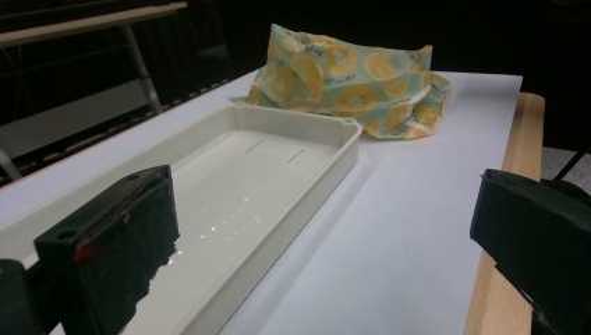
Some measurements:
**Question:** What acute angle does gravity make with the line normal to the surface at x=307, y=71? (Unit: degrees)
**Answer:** approx. 83°

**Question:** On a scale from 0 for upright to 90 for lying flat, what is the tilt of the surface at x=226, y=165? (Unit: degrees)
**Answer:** approx. 90°

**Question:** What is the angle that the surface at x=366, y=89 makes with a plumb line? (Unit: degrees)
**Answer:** approx. 6°

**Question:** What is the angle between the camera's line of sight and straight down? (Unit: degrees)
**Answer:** approx. 57°

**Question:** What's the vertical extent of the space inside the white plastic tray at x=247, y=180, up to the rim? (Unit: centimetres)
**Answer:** approx. 3.5 centimetres

